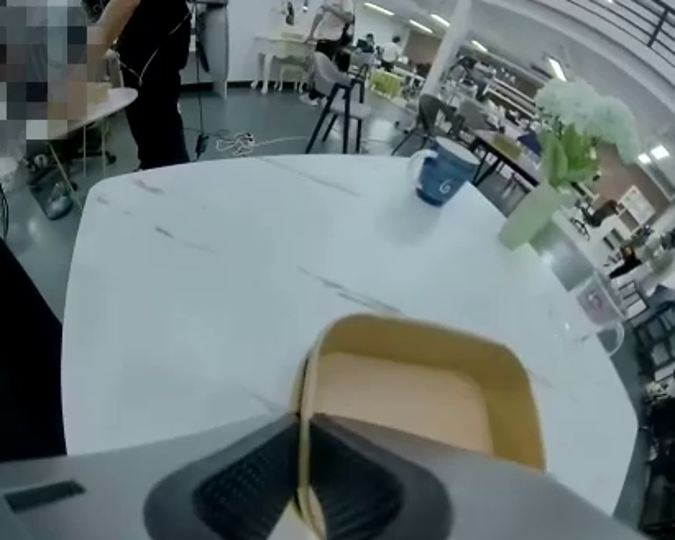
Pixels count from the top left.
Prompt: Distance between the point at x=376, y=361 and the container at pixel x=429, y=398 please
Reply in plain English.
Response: Somewhere around 4.9 centimetres.

